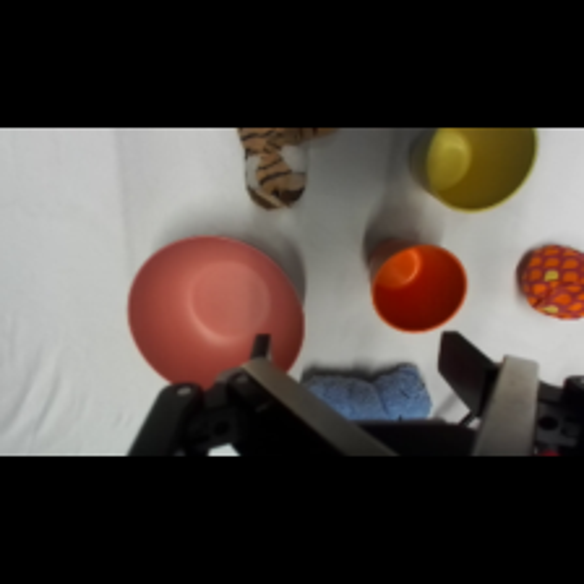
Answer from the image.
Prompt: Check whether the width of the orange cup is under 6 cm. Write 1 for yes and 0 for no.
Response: 0

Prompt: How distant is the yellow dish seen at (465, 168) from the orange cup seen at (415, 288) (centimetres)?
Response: roughly 12.1 cm

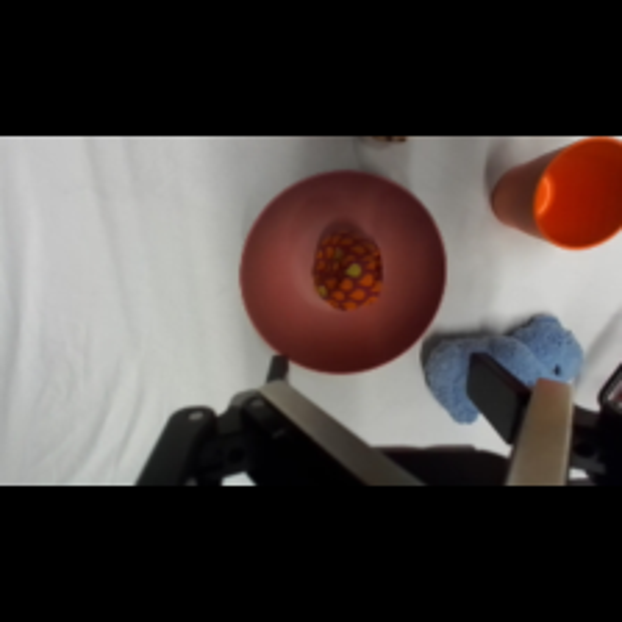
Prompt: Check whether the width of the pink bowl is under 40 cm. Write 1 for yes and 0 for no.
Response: 1

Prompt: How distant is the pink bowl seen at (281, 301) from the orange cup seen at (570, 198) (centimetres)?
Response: roughly 27.1 cm

